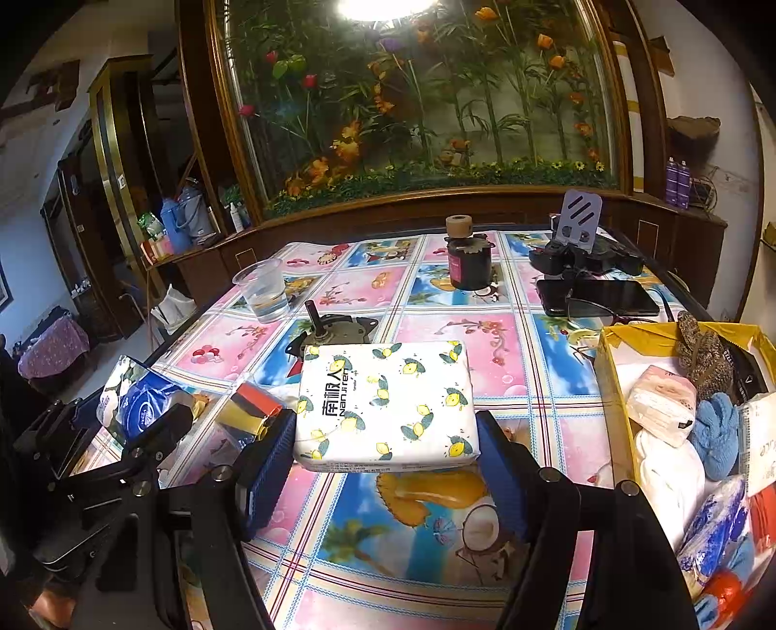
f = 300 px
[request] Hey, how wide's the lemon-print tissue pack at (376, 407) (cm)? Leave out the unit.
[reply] 6.9
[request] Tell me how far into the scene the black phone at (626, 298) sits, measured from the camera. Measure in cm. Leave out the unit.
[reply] 27.4
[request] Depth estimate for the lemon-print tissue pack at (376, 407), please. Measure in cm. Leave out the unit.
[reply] 11.2
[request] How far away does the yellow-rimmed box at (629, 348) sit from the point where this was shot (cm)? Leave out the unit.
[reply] 19.3
